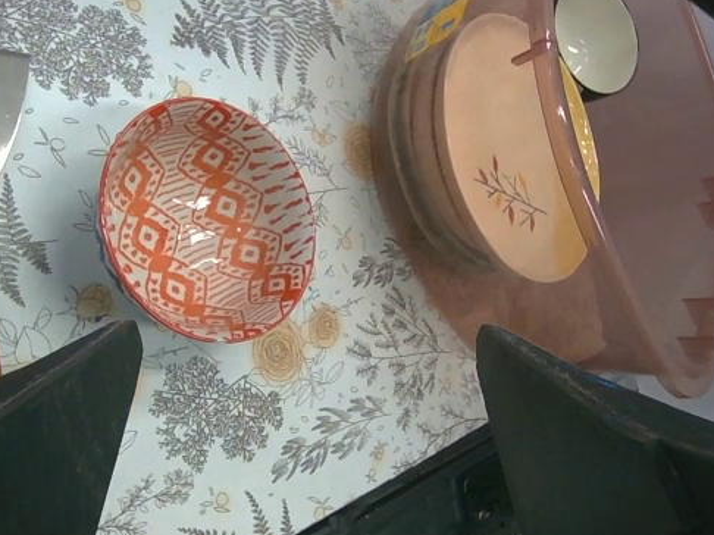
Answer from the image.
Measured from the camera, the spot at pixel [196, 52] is 34 cm away.
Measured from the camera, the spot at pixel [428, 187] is 41 cm away.
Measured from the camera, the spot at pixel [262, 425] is 33 cm away.
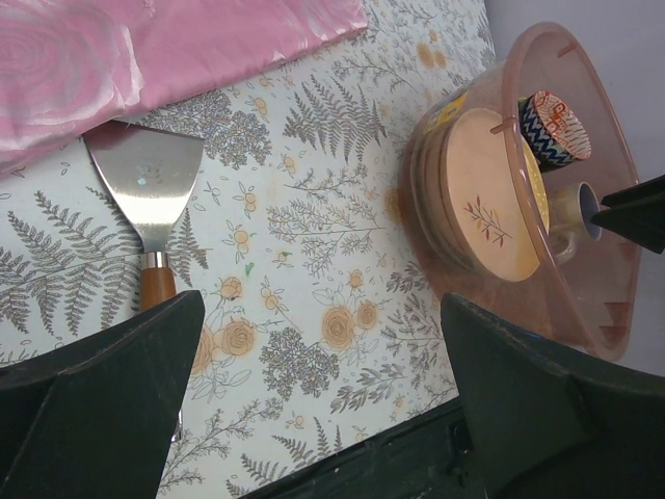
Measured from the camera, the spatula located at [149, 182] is 29 cm away.
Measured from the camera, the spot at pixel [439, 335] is 49 cm away.
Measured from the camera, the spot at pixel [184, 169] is 31 cm away.
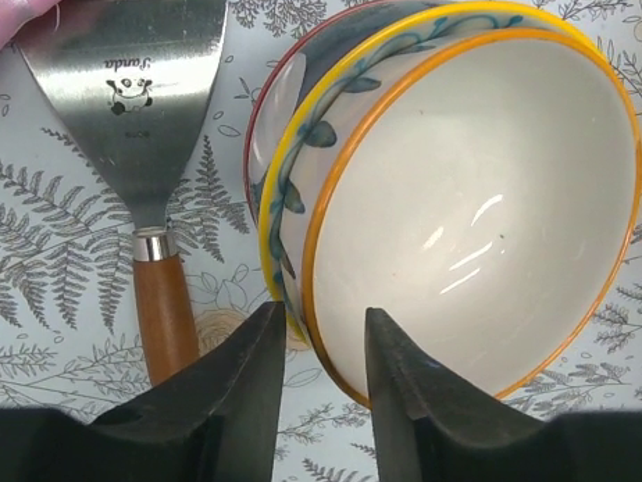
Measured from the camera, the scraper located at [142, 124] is 23 cm away.
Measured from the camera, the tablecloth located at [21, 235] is 25 cm away.
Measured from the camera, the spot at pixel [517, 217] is 17 cm away.
